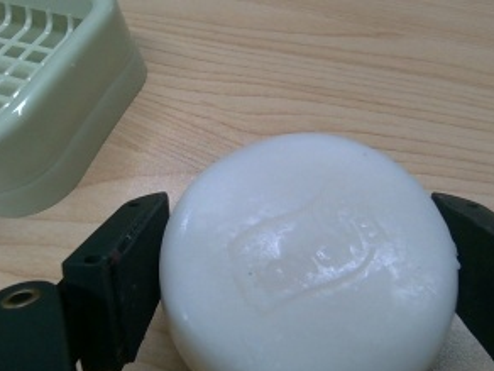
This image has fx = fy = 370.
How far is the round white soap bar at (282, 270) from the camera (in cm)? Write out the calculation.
Actual size ≈ 5.7 cm
Endpoints: (161, 270), (455, 270)
Size in pixels = 455 - 161 = 294 px
Distance from the camera = focal length * actual size / size in pixels = 370 * 5.7 / 294 = 7.2 cm
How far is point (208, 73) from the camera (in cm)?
15.4
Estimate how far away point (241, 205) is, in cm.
7.5
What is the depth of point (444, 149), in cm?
13.3
